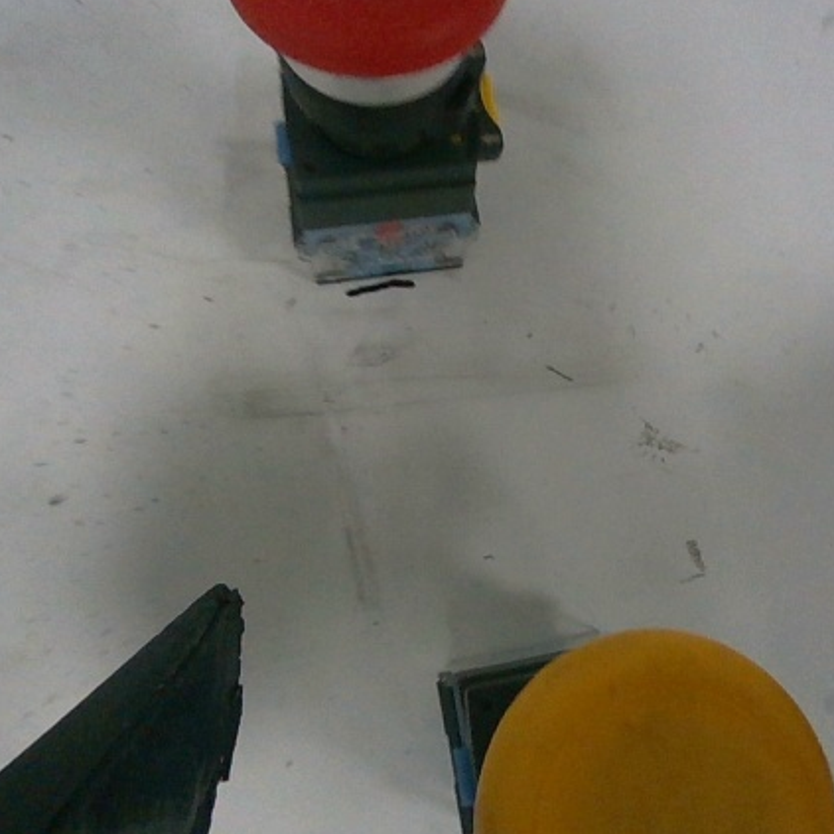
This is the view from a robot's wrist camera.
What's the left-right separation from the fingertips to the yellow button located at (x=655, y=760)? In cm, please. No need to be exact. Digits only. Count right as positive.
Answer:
1
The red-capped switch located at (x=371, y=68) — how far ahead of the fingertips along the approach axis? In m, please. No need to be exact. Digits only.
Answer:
0.03
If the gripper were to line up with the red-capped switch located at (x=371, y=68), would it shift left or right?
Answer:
left
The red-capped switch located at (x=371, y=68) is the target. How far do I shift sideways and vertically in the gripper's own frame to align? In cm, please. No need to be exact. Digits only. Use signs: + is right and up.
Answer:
[-2, 6]
